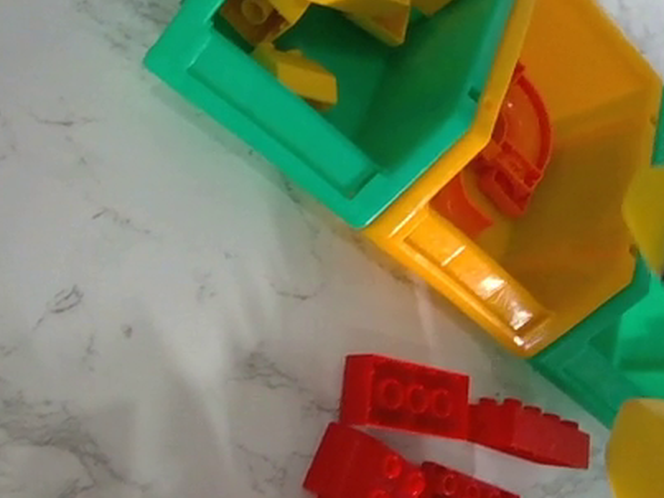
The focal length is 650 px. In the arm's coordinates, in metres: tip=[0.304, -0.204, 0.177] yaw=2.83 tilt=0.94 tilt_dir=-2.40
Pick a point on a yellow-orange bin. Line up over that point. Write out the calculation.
Yellow-orange bin: at (577, 83)
Spot straight below the gripper: (25, 407)
Gap right in the image ~ 0.283 m
Gap up in the image ~ 0.188 m
Image right, in the arm's axes = (cos(yaw), sin(yaw)) = (cos(2.83), sin(2.83)) = (-0.952, 0.307)
Image up, in the arm's axes = (-sin(yaw), cos(yaw)) = (-0.307, -0.952)
Move = gap right * image right + gap up * image up = 0.283 * (-0.952, 0.307) + 0.188 * (-0.307, -0.952) = (-0.327, -0.092) m
Target = tip + move = (0.304, -0.204) + (-0.327, -0.092) = (-0.023, -0.296) m
Length of the move = sqrt((-0.327)**2 + (-0.092)**2) = 0.340 m
Lined up before the move (within 0.02 m)? 0.340 >= 0.02, so no
